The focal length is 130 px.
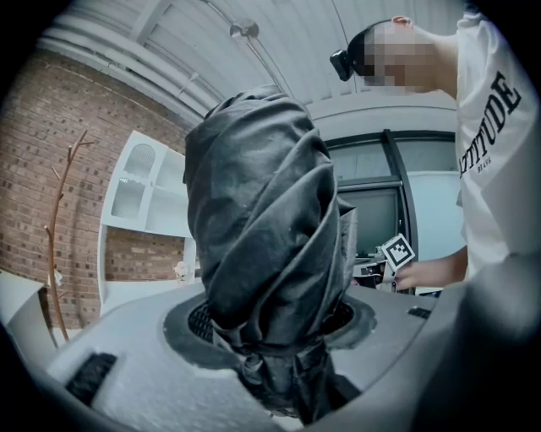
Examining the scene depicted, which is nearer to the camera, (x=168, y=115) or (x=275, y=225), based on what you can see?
(x=275, y=225)

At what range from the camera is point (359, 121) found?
1157 mm

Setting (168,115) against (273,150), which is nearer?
(273,150)

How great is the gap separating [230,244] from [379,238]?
168.3 cm

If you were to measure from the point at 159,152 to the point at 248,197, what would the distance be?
3.686 feet

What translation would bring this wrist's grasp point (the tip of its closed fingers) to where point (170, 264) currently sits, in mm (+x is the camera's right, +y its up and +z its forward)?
(-974, -423, 889)

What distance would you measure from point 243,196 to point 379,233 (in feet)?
5.50

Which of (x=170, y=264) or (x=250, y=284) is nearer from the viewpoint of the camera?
(x=250, y=284)

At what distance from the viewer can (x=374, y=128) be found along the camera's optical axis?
1.17 metres

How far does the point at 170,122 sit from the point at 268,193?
5.672 ft

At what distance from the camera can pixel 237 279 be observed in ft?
0.20

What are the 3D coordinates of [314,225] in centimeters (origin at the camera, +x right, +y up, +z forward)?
(2.5, -0.6, 7.0)

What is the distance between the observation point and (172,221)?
99.4 centimetres

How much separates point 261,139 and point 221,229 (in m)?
0.06

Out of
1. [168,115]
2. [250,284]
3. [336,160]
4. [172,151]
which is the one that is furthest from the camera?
[336,160]

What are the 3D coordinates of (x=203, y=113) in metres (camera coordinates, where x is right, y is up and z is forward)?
(-0.727, 1.104, 1.066)

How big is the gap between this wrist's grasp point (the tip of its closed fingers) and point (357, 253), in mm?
1607

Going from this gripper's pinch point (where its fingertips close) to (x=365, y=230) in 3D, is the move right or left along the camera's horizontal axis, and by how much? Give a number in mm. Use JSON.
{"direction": "right", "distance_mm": 1068}

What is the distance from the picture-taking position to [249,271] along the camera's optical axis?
0.06 m

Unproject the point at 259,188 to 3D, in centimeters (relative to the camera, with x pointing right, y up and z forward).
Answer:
(-0.6, 1.5, 6.9)

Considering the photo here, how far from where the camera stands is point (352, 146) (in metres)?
1.48

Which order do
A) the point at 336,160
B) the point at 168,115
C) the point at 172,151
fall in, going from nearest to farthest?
the point at 172,151
the point at 168,115
the point at 336,160

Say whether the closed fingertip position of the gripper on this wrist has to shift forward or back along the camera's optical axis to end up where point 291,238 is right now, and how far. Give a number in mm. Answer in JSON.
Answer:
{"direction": "back", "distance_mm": 46}

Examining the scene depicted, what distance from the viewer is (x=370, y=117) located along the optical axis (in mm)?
1053

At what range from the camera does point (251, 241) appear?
0.06m

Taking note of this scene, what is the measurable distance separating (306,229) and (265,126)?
67 mm

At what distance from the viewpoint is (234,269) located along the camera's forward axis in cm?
6.2
